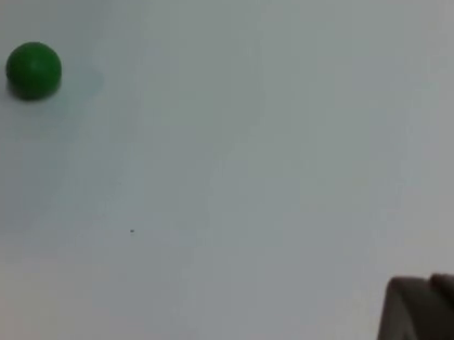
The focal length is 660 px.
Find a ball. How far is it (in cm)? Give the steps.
Pixel: (35, 70)
Opposite edges: (34, 42), (34, 101)
Apparent size = 101 - 42 = 59 px
Actual size ≈ 4.7 cm
Distance = focal length · actual size / apparent size = 660 · 4.7 / 59 = 52.6 cm
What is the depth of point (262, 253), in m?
0.45
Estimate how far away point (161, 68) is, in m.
0.57
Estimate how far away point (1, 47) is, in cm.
58.8
